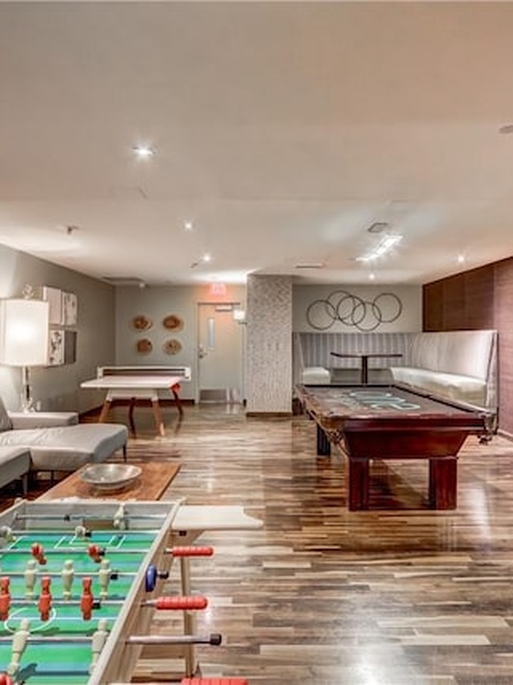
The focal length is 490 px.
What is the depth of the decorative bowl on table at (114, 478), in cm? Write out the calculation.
Endpoints: (79, 477), (141, 474)
True size ≈ 34.9 cm
Apparent size = sqrt((141 - 79)^2 + (477 - 474)^2) = 62 px
Distance = focal length * true size / apparent size = 490 * 34.9 / 62 = 275.8 cm
